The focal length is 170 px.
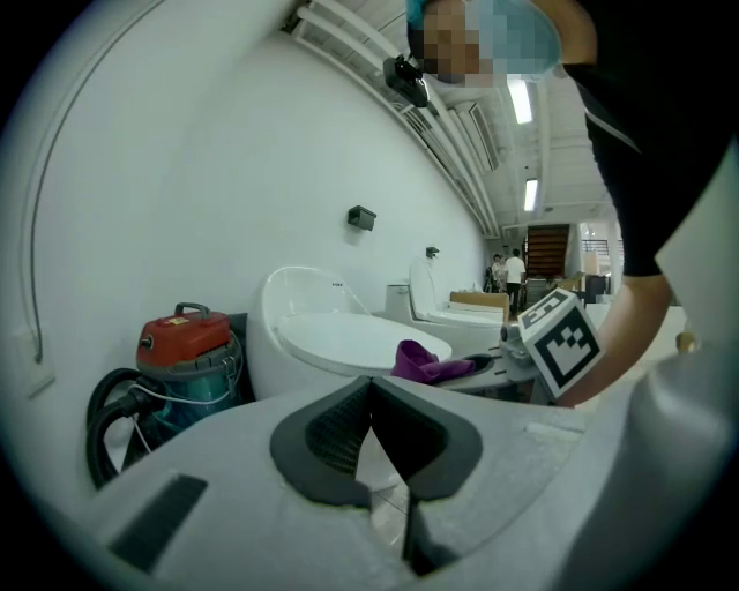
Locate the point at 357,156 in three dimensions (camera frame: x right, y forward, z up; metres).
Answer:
(-0.098, 1.152, 1.070)

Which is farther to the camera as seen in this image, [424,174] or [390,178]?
[424,174]

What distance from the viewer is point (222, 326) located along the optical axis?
1.371ft

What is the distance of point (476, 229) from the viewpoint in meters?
4.071

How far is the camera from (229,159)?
0.579m

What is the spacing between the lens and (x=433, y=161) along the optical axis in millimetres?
2176

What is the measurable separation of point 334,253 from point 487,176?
3811 mm

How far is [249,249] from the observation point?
72.3 centimetres

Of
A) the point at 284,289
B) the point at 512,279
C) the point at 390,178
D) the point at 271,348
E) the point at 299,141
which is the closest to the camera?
the point at 271,348

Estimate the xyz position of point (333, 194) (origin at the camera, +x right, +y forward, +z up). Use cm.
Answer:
(-24.1, 103.6, 64.6)

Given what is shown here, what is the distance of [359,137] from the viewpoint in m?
1.153

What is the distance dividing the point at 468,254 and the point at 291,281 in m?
3.769

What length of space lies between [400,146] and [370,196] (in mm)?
963

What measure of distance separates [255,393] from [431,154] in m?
3.004

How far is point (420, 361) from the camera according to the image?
0.190 m

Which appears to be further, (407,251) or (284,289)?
(407,251)

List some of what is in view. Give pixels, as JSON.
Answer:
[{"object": "toilet", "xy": [348, 342]}]

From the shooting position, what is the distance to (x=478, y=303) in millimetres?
2294
